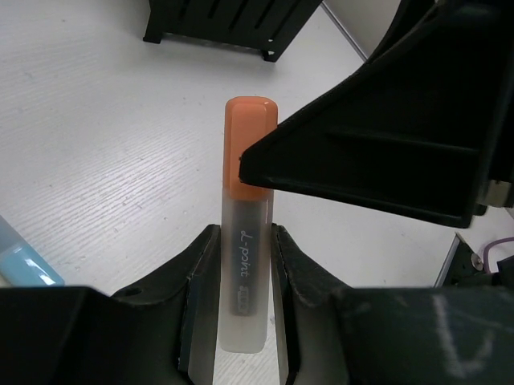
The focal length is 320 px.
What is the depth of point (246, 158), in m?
0.118
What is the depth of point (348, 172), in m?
0.111
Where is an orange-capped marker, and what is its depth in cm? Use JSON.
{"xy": [250, 115], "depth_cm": 13.2}
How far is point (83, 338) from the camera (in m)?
0.038
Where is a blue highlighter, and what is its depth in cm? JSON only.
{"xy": [24, 268], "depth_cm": 22.1}
